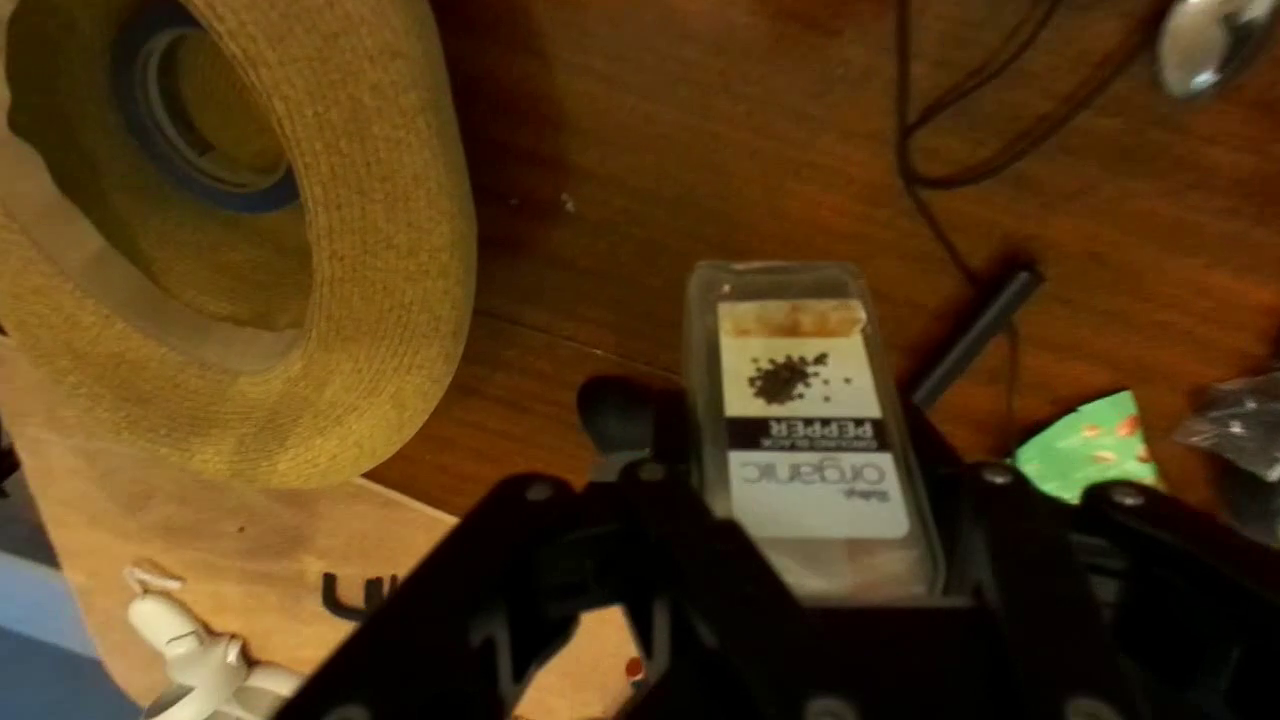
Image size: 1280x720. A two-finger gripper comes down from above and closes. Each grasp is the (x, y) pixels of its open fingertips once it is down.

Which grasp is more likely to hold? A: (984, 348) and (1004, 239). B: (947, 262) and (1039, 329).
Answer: B

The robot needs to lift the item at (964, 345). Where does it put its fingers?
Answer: [[919, 296], [1023, 345]]

